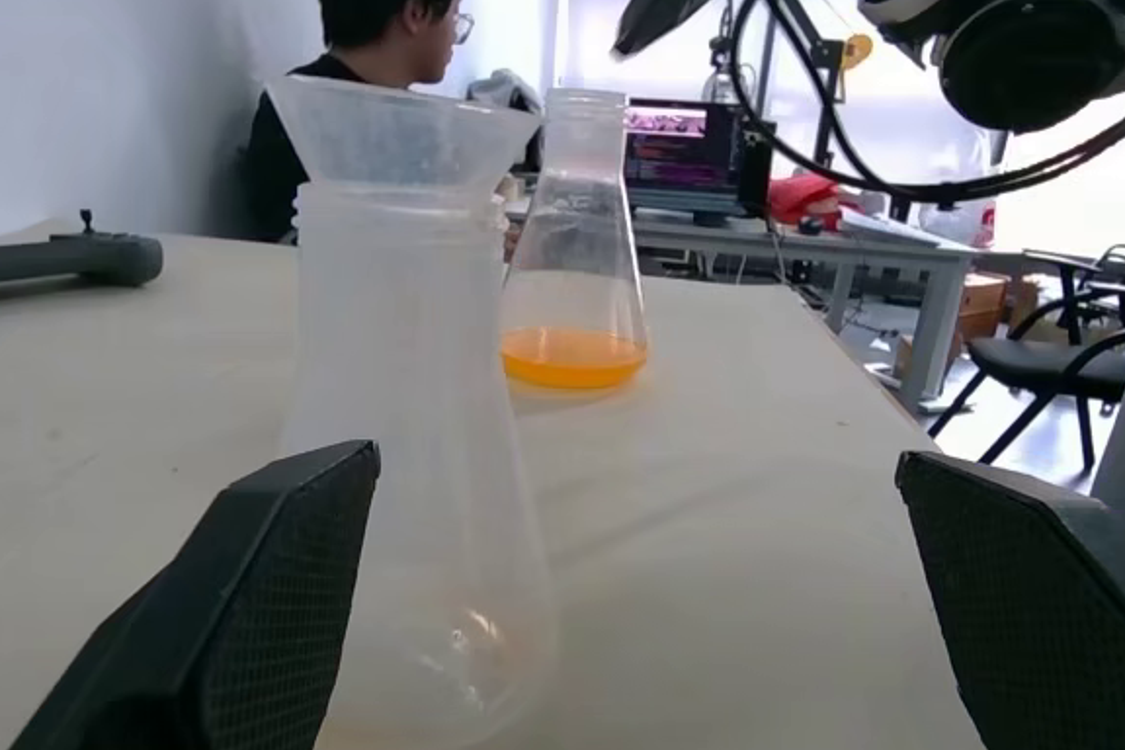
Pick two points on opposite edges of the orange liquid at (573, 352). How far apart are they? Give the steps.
Actual size: about 3.6 cm
Endpoints: (571, 388), (575, 328)
Size in the image = sqrt((575 - 571)^2 + (388 - 328)^2) = 60 px
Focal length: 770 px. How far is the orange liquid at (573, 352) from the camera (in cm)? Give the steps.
Depth = focal length * actual size / size in the image = 770 * 3.6 / 60 = 46.2 cm
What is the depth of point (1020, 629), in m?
0.075
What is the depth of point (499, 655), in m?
0.218
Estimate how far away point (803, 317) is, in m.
0.678
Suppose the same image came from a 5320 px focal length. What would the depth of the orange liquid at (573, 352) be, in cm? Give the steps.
Depth = focal length * actual size / size in the image = 5320 * 3.6 / 60 = 319.2 cm
